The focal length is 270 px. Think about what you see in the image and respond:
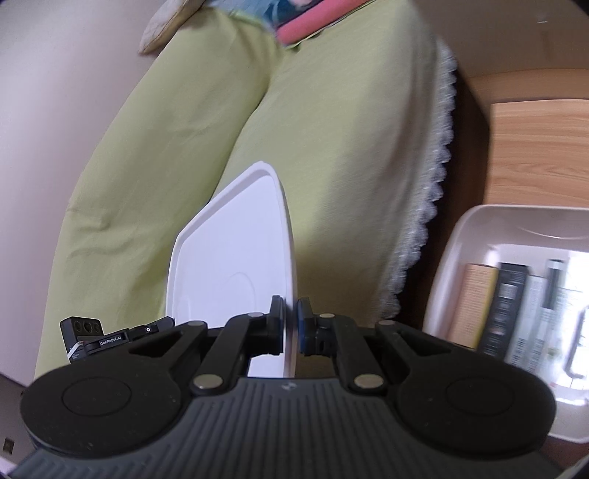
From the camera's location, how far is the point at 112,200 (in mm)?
733

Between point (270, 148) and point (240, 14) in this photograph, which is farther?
point (240, 14)

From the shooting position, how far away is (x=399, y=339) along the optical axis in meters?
0.073

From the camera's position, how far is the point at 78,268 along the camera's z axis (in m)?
0.705

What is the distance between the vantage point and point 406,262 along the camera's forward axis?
0.493 m

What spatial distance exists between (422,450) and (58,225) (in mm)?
1249

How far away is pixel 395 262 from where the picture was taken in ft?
1.601

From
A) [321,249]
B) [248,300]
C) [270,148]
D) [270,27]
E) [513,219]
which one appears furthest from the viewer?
[270,27]

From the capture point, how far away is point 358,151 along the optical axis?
16.30 inches

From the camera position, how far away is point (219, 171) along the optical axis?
2.880ft

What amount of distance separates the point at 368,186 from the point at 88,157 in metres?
1.104

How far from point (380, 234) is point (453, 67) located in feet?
1.929

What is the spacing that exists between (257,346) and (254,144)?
68.8 cm

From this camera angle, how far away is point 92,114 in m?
0.886

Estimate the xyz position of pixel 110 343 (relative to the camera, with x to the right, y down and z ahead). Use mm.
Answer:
(-216, 131, 265)

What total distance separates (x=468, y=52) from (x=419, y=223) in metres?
0.350

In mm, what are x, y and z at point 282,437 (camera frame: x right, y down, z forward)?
(-1, 36, 40)

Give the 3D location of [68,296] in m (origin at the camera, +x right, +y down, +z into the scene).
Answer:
(-0.735, 0.202, 0.687)

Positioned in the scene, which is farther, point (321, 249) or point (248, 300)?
point (321, 249)

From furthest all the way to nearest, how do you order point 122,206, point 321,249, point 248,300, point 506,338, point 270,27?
point 270,27 → point 122,206 → point 321,249 → point 506,338 → point 248,300

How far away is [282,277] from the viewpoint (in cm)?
15.4

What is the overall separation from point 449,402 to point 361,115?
1.488 feet

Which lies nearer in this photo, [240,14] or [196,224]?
[196,224]
